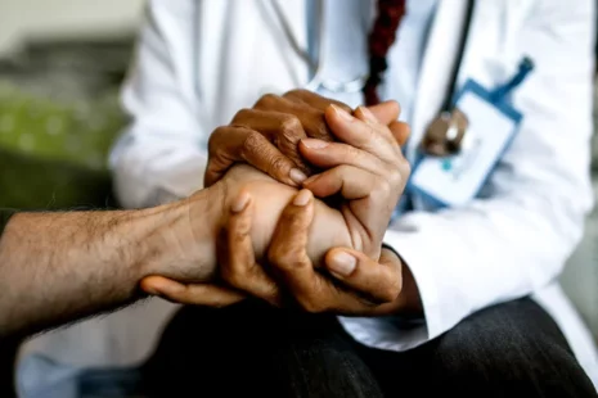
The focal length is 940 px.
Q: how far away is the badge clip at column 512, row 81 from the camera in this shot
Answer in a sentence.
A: In camera coordinates, the badge clip at column 512, row 81 has a depth of 0.720 m.
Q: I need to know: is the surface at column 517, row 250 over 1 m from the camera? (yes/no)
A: no
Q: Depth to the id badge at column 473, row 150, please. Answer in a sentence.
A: The depth at the id badge at column 473, row 150 is 0.732 m.
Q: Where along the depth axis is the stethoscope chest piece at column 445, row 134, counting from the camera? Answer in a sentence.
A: From the look of it, the stethoscope chest piece at column 445, row 134 is 0.716 m from the camera.
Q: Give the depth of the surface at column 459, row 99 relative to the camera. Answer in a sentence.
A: The z-distance from the camera to the surface at column 459, row 99 is 0.726 m.
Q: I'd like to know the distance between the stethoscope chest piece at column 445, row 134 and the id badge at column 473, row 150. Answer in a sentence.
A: The actual distance between the stethoscope chest piece at column 445, row 134 and the id badge at column 473, row 150 is close to 0.032 m.
